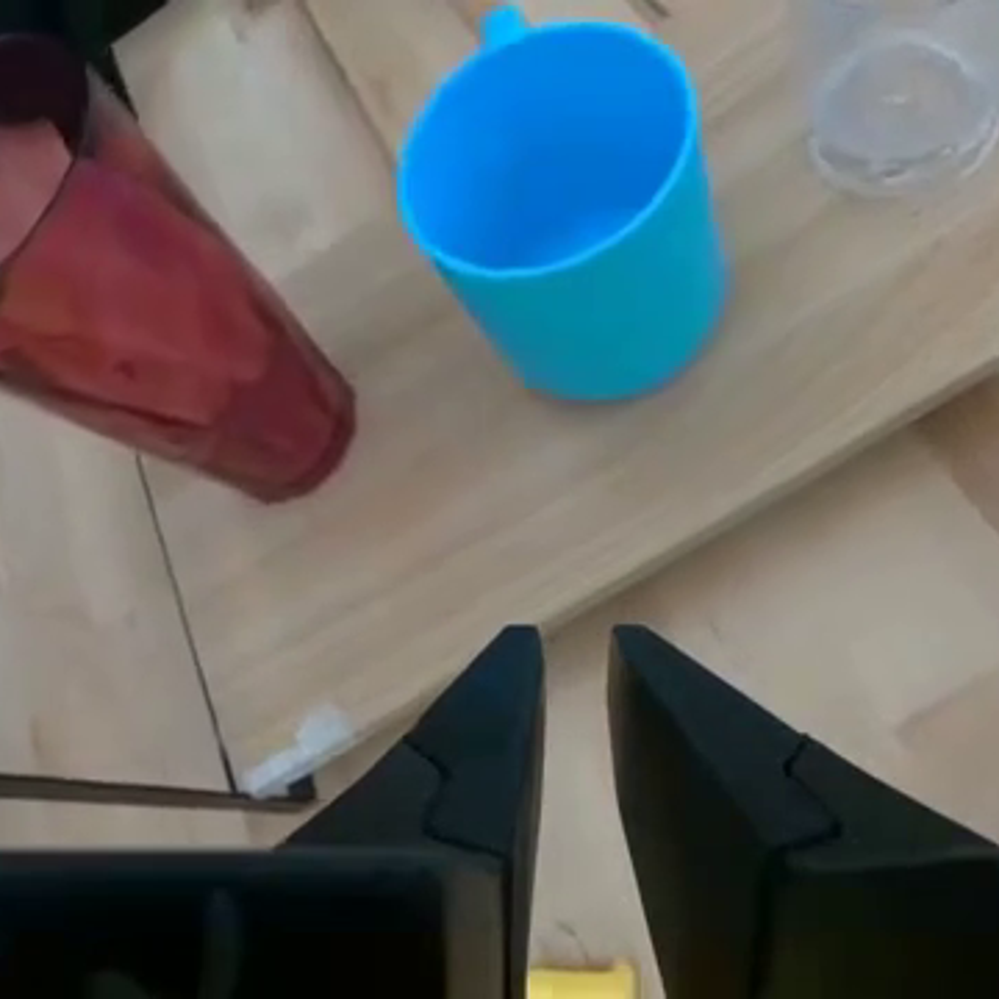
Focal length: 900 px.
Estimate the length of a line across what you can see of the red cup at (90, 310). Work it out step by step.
Real span ≈ 7.8 cm
Opposite edges: (49, 410), (157, 154)
Span in the image = √((157 - 49)² + (410 - 154)²) = 278 px
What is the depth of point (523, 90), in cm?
28.1
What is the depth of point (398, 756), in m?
0.072
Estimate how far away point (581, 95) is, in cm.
28.3
